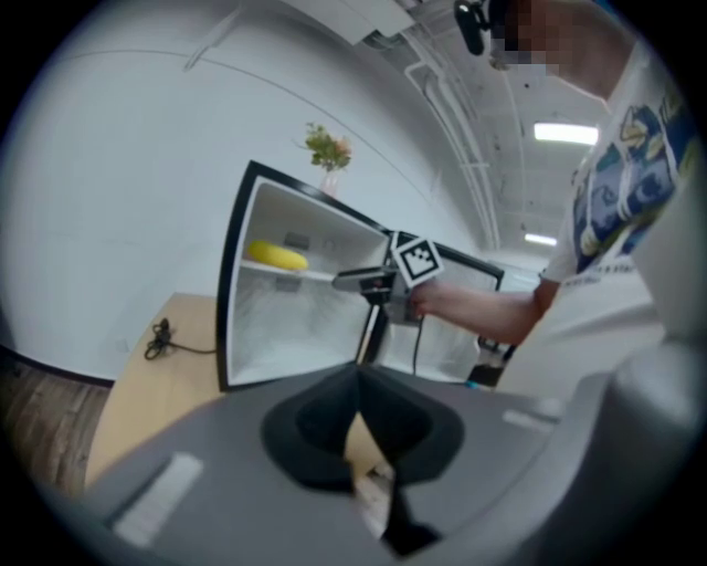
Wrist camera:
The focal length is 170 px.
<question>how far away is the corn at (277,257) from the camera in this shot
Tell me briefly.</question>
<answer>Approximately 13.6 inches.</answer>
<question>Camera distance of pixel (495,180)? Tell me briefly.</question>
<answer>87.0 inches, roughly.</answer>
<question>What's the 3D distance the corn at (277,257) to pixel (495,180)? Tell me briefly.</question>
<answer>I'd say 149.2 inches.</answer>
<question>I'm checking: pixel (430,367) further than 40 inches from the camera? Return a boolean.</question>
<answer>False</answer>
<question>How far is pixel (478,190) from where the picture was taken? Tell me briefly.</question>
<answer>It's roughly 76.0 inches from the lens.</answer>
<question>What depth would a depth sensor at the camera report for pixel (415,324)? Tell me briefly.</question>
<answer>Maybe 11.8 inches.</answer>
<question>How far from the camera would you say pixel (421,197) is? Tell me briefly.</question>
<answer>That's 69.3 inches.</answer>
